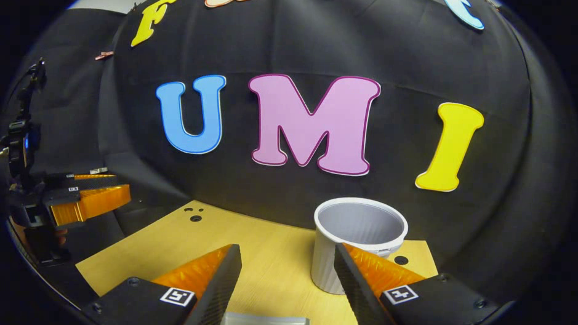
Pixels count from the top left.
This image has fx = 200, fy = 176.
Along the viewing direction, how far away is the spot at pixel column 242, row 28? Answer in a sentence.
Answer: Relative to the camera, the spot at pixel column 242, row 28 sits at a depth of 0.446 m.
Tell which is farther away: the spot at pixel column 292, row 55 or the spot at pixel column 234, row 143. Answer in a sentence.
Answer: Of the two, the spot at pixel column 292, row 55 and the spot at pixel column 234, row 143, the farther is the spot at pixel column 234, row 143.
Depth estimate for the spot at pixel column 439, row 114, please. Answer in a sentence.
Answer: From the viewpoint of this photo, the spot at pixel column 439, row 114 is 0.404 m away.
